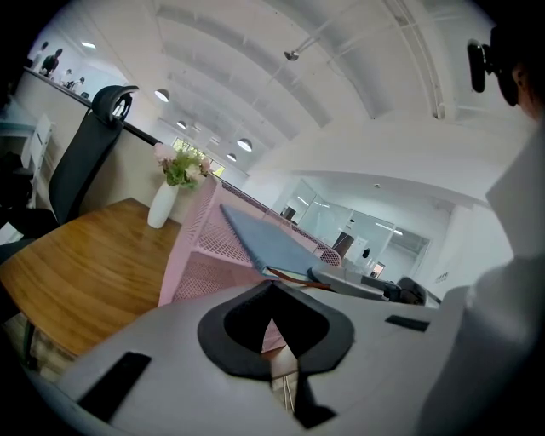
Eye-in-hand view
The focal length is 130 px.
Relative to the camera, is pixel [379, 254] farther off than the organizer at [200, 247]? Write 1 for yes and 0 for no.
1
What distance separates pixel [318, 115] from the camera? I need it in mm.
It's 2645 mm away.
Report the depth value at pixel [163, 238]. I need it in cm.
Depth: 38 cm.
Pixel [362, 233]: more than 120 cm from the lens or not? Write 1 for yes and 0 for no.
1
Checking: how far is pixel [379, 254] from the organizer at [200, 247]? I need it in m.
Looks like 3.48 m.
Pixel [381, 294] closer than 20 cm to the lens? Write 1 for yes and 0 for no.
1
